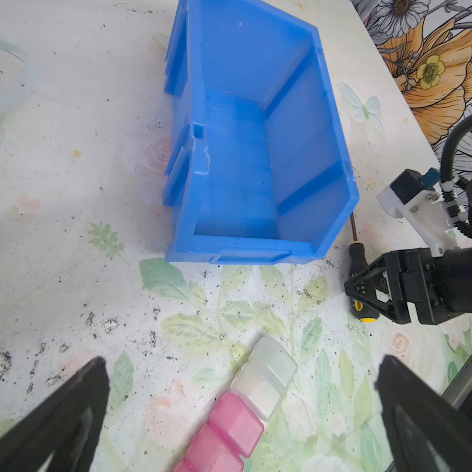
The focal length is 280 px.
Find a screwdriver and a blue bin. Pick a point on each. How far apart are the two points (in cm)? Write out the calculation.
Screwdriver: pixel (365, 314), depth: about 32.1 cm
Blue bin: pixel (261, 193), depth: about 32.8 cm
Difference across the image: about 18.0 cm
Depth difference = 32.8 - 32.1 = 0.7 cm
Total distance = sqrt(difference across the image^2 + depth difference^2) = sqrt(18.0^2 + 0.7^2) = 18.0 cm
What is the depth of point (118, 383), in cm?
21.0
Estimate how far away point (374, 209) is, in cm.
41.1
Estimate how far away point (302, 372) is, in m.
0.278
